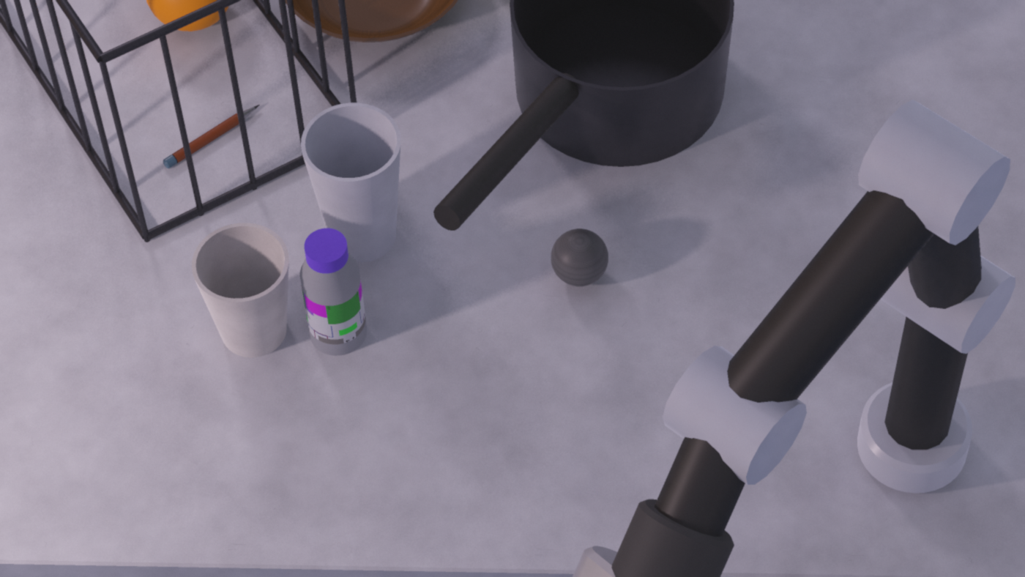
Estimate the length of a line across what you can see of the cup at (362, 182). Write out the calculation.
True size ≈ 6.3 cm
Opposite edges: (310, 179), (397, 184)
Size in the image = √((397 - 310)² + (184 - 179)²) = 87 px
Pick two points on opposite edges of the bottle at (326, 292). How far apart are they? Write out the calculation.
True size ≈ 4.1 cm
Opposite edges: (303, 296), (360, 287)
Size in the image = √((360 - 303)² + (296 - 287)²) = 58 px
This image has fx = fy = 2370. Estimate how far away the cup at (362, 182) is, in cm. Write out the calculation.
Depth = focal length · true size / size in the image = 2370 · 6.3 / 87 = 171.6 cm
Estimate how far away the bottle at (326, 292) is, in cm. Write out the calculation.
Depth = focal length · true size / size in the image = 2370 · 4.1 / 58 = 167.5 cm
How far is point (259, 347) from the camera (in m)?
1.72
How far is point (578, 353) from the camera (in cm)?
172.6
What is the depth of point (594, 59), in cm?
188.0
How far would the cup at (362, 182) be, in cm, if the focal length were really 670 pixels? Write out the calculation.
Depth = focal length · true size / size in the image = 670 · 6.3 / 87 = 48.5 cm
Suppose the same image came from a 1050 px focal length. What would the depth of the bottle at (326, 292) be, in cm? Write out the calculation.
Depth = focal length · true size / size in the image = 1050 · 4.1 / 58 = 74.2 cm
